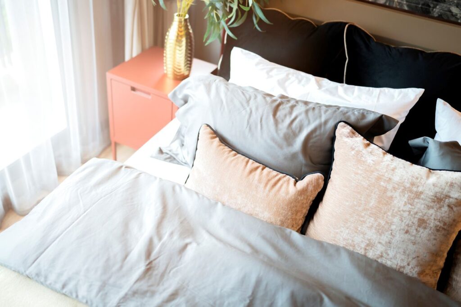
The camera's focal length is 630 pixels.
Q1. What depth does the camera see the gold ribbed vase located at (178, 49) at? Tell me briefly.
A1. 2.61 m, roughly.

Q2. For the spot at pixel (39, 175) and the gray pillow located at (264, 125), whose distance to the camera is larger? Tell me briefly.
A2. The spot at pixel (39, 175) is further.

Q3. Work out how far the gold ribbed vase located at (178, 49) is from the white pillow located at (320, 90). Tell me briefly.
A3. The distance is about 0.70 m.

Q4. The spot at pixel (92, 84) or the peach velvet pillow located at (250, 184): which one is farther away from the camera? Tell me briefly.
A4. The spot at pixel (92, 84), I'd say.

